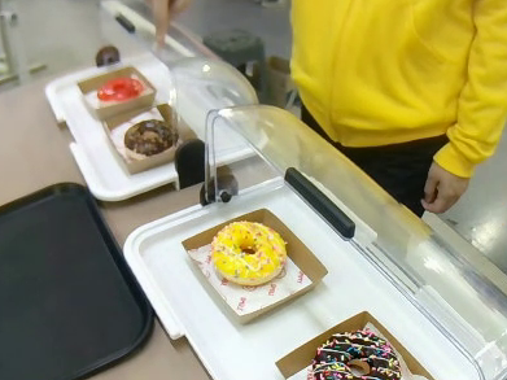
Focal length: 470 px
Q1. Someone behind the camera is looking at the yellow donut @ column 247, row 250. Which way should they turn their head to see the chocolate donut @ column 149, row 139, right or left?
A1. Left.

Q2. Compared with the spot now at the image centre, does the black tray @ column 46, row 305 slip out of the picture later or earlier when the camera turns left?
A2. Later.

Q3. If your eyes travel up the frame, which of the yellow donut @ column 247, row 250 or the chocolate donut @ column 149, row 139 is the final one they meet?
A3. The chocolate donut.

Q4. Seen from the reverse side of a transparent slide of this photo, which side of the yellow donut @ column 247, row 250 is the chocolate donut @ column 149, row 139 on: left or right?
A4. Right.

